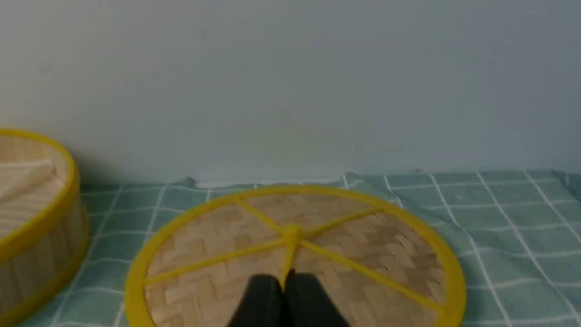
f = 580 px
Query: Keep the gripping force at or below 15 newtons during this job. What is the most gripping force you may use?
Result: You may use up to 15 newtons of gripping force.
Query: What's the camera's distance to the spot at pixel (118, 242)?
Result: 50.3 centimetres.
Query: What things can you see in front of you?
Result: Woven lid, woven basket, checked cloth, plain wall
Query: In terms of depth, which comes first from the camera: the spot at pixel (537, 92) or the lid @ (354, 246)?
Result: The lid @ (354, 246).
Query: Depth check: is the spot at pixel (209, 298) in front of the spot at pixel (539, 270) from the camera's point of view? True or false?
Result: True.
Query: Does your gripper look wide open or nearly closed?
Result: Nearly closed
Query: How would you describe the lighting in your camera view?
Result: The lighting is soft and rather dim, with no harsh glare.
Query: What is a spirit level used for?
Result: A spirit level is used to check whether a surface is perfectly horizontal or vertical.
